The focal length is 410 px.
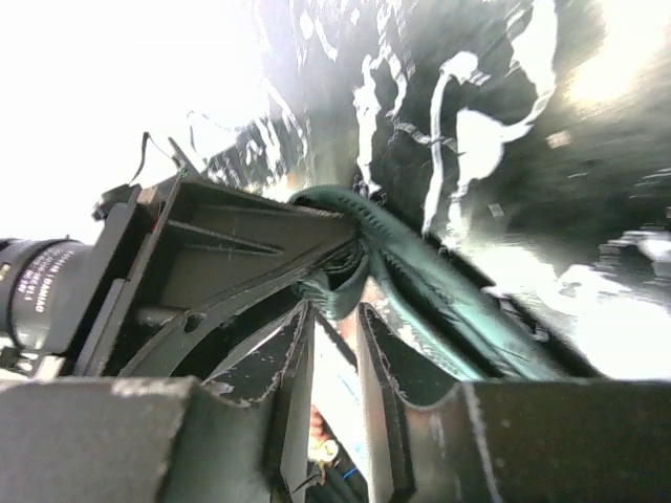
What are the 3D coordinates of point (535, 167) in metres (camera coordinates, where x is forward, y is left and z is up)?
(0.093, -0.044, 0.020)

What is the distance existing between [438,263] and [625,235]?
6.9 centimetres

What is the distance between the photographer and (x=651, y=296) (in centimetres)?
8.5

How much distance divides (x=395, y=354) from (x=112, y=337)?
105 millimetres

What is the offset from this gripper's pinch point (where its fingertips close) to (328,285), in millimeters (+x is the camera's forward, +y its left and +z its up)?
(34, 3, 6)

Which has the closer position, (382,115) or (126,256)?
(382,115)

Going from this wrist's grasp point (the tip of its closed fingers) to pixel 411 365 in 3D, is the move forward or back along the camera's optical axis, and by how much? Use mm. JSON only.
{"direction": "back", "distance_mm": 62}

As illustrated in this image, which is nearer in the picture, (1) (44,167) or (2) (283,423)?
(2) (283,423)

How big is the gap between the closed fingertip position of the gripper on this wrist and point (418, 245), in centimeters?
3.9

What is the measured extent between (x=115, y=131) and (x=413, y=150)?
79.1 cm

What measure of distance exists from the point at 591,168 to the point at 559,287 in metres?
0.036

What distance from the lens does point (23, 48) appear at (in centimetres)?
59.8

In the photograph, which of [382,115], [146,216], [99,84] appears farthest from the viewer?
[99,84]

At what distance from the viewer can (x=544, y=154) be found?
0.292 feet

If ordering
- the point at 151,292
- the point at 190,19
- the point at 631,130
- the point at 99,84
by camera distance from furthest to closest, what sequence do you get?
the point at 99,84 → the point at 190,19 → the point at 151,292 → the point at 631,130

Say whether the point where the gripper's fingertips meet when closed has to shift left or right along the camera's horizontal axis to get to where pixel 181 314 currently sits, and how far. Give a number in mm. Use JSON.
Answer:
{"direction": "left", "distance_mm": 57}

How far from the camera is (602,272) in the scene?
0.302ft

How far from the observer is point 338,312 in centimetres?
19.4

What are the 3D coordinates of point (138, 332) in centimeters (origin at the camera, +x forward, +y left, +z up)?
(15.3, 7.5, -2.9)

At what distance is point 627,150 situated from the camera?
2.90 inches

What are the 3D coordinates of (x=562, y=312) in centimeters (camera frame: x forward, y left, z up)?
(10.9, -6.0, -1.5)

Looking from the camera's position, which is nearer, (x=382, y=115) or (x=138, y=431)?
(x=138, y=431)

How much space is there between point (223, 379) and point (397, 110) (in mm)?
92

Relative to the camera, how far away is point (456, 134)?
10.9cm

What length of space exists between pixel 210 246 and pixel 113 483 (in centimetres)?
15.5

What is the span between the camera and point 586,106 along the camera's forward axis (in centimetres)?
7.6

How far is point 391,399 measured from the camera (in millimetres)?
69
